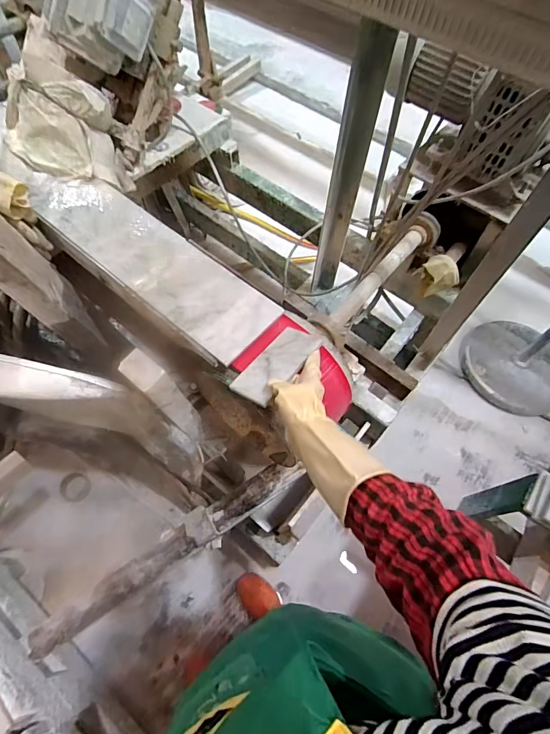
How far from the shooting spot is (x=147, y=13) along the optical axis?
2.437 ft

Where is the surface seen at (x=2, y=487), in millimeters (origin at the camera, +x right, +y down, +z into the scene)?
(-616, 272, 877)

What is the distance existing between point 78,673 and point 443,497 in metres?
1.141

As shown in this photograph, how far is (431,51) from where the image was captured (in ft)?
2.654

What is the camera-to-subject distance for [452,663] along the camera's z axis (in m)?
0.228

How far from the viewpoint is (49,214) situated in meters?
0.785

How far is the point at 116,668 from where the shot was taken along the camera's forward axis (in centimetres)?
100.5

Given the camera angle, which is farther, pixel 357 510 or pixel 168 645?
pixel 168 645

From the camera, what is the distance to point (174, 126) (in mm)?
1010

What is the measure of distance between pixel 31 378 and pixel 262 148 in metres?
1.916

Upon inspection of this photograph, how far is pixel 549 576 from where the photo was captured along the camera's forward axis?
1.994 feet

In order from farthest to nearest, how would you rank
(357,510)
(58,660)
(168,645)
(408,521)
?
(168,645)
(58,660)
(357,510)
(408,521)

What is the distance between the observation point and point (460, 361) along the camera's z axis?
1.507m

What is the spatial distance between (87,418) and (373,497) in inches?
34.19

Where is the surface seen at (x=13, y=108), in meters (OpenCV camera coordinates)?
(-0.550, -0.544, 0.818)

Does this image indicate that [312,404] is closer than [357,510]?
No

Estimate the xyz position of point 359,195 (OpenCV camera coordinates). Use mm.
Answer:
(249, -503, 1140)

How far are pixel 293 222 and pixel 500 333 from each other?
922 millimetres

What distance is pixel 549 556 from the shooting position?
63.0 centimetres

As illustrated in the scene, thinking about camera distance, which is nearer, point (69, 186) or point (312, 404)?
point (312, 404)

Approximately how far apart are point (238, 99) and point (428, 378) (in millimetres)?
2001

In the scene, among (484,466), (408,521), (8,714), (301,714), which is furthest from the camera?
(484,466)

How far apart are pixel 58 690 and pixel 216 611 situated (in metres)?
0.421
